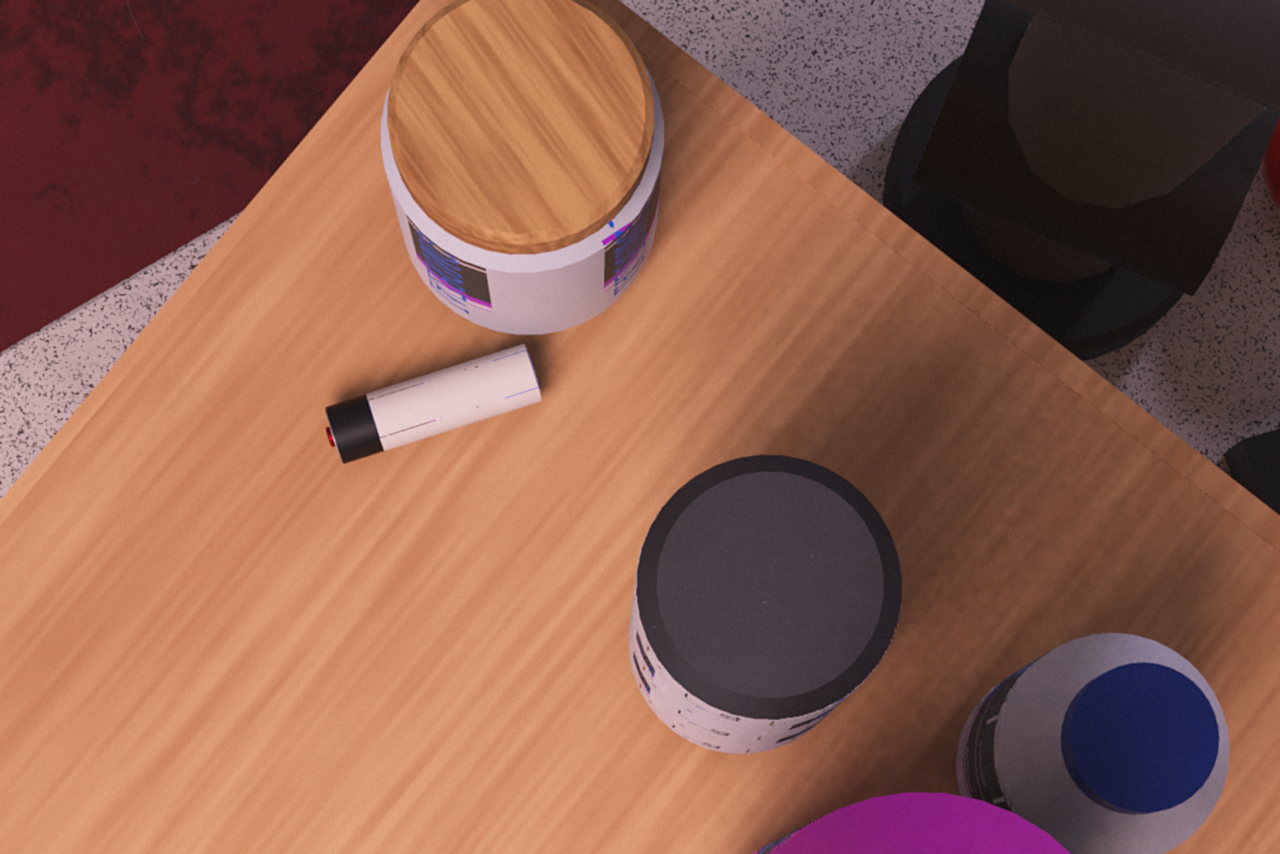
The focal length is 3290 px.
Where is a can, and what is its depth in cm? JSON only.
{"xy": [761, 602], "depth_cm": 65.0}
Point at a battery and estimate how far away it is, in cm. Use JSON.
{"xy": [432, 404], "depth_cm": 77.6}
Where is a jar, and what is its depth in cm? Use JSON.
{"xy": [524, 161], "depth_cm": 69.6}
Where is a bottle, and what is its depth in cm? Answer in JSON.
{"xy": [1100, 746], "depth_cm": 65.8}
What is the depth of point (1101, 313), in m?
1.224
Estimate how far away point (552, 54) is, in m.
0.700
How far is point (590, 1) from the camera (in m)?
0.806
